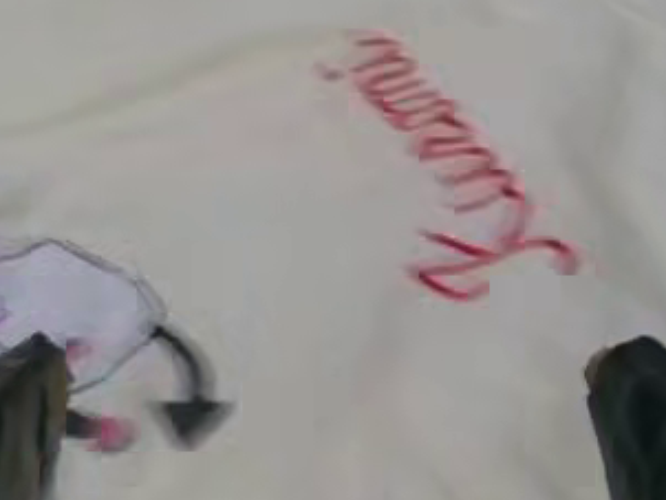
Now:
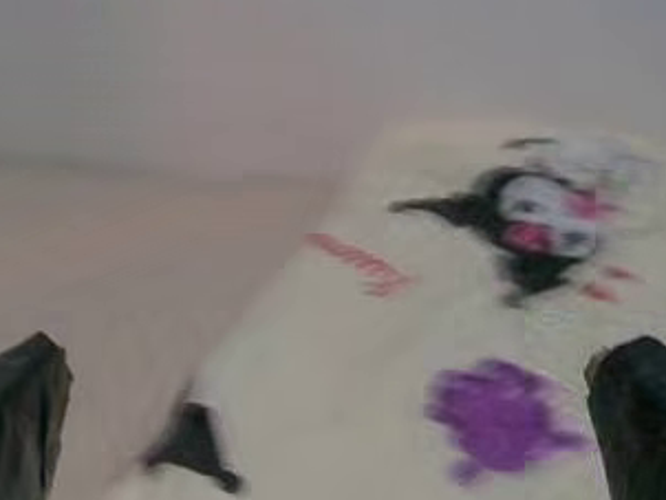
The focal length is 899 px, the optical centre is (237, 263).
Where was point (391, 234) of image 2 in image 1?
out of view
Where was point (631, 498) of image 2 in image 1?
on the gripper
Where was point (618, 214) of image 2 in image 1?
out of view
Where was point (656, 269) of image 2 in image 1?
out of view
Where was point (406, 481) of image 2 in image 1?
out of view
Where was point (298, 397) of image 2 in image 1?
out of view
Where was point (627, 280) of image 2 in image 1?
out of view
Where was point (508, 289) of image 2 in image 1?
out of view
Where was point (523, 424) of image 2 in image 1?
out of view
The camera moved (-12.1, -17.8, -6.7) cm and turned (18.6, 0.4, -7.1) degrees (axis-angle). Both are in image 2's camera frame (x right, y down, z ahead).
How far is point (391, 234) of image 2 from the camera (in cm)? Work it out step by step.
Same point in image 1: out of view, so can't triangulate
Estimated depth ≈ 87.6 cm
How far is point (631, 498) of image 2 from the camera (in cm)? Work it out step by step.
Same point in image 1: it moves with the camera, so can't triangulate
Estimated depth ≈ 9.5 cm
